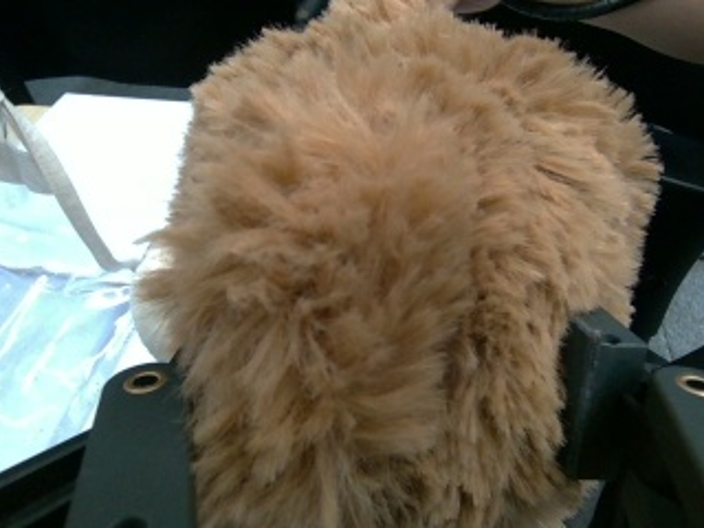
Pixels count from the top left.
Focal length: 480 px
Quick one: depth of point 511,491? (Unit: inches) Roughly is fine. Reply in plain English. Point 511,491 sits 3 in from the camera.
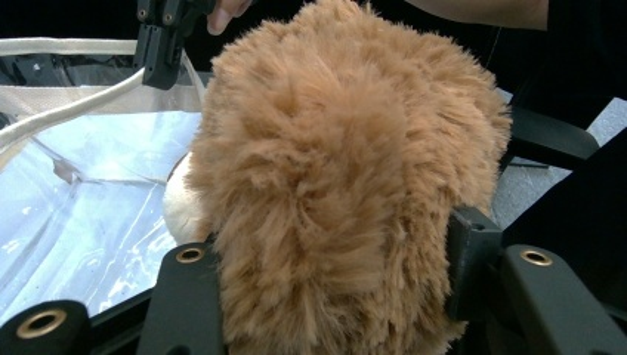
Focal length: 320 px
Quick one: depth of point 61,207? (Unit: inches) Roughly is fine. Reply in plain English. Point 61,207 sits 15 in from the camera.
